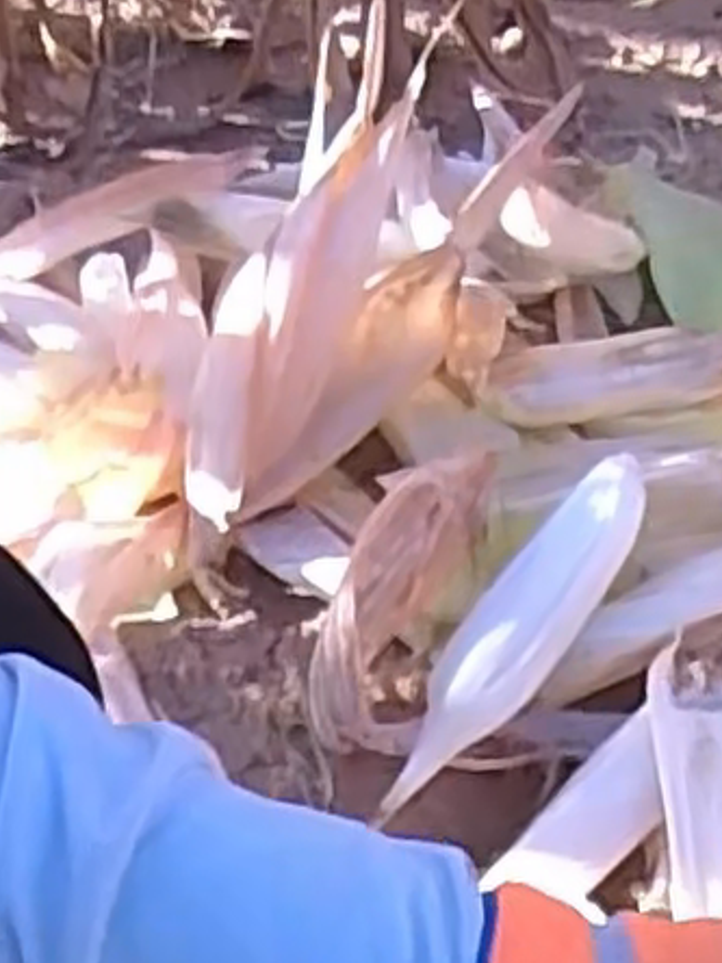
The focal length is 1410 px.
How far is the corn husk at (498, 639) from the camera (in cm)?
74.6
